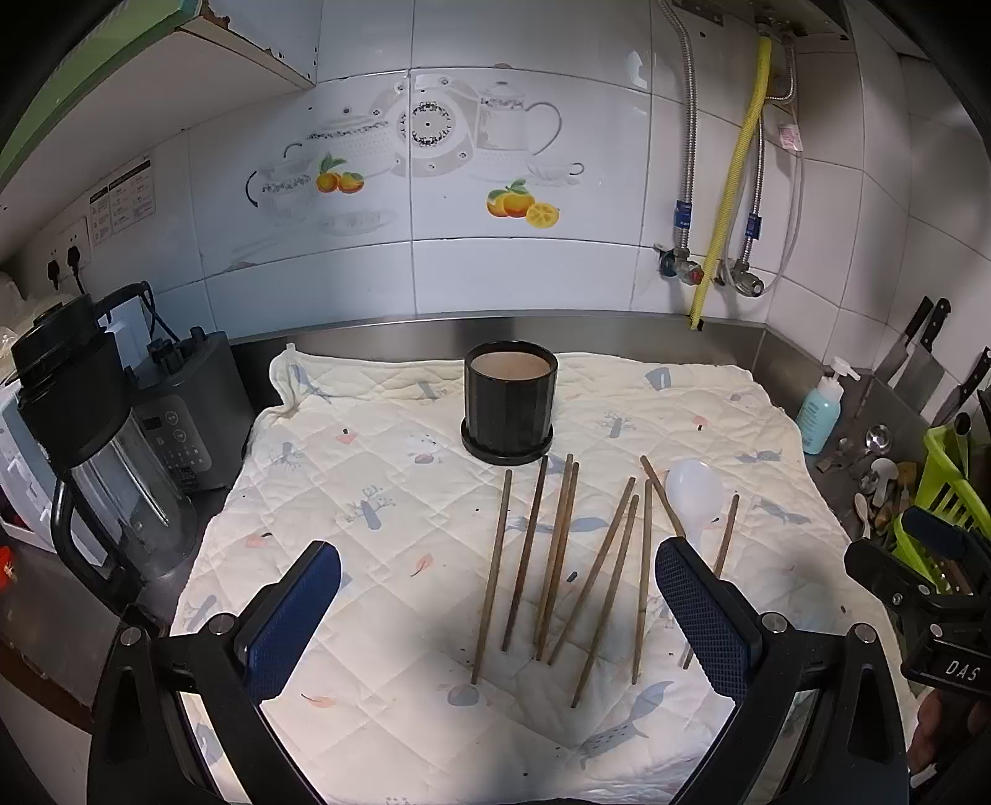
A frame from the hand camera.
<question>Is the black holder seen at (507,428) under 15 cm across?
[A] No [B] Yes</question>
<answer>B</answer>
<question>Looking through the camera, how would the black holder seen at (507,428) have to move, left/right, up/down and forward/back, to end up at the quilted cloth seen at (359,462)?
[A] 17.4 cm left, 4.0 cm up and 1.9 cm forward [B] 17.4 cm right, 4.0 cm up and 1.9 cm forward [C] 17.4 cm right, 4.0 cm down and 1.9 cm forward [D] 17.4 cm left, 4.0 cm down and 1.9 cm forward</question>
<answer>D</answer>
